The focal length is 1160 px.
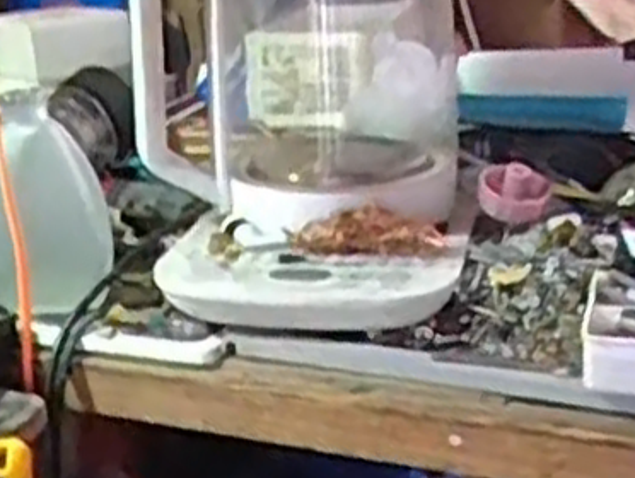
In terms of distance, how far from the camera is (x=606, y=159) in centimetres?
74.0

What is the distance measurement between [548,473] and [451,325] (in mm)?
101

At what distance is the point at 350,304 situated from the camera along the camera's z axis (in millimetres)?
602

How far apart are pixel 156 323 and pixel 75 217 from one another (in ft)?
0.25

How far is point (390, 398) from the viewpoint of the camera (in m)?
0.56

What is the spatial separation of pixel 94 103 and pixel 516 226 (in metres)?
0.29

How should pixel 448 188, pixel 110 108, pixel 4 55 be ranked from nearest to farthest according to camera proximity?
pixel 448 188 < pixel 110 108 < pixel 4 55

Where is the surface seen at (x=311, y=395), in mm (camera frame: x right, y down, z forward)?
(-3, 78, 578)

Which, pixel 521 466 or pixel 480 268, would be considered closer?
pixel 521 466

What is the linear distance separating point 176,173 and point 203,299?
0.314 feet

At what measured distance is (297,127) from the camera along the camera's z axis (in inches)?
31.97

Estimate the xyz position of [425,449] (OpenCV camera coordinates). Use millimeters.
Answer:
(51, 100, 556)

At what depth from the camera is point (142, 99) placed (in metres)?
0.66

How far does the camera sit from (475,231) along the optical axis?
0.66 metres

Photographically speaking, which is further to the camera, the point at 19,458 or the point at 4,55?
the point at 4,55

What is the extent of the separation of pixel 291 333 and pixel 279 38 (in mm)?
235

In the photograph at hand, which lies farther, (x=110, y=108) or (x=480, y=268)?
(x=110, y=108)

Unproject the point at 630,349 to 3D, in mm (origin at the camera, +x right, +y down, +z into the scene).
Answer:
(138, 48, 518)

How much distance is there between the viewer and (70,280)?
66.7 cm

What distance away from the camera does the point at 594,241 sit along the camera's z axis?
25.01 inches

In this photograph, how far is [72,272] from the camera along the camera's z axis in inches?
26.24

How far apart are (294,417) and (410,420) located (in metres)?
0.06

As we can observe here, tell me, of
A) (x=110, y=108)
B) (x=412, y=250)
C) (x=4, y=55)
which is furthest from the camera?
(x=4, y=55)
